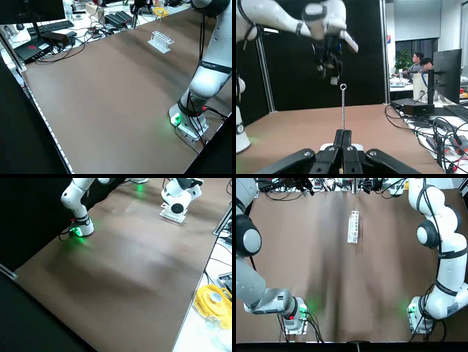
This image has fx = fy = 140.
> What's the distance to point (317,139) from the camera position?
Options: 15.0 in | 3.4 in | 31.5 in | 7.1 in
31.5 in
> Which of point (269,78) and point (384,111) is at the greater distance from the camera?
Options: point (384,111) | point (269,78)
point (269,78)
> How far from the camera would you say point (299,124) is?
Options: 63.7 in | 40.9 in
40.9 in
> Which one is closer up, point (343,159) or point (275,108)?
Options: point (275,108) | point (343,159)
point (343,159)
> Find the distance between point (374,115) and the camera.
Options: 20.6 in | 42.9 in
42.9 in
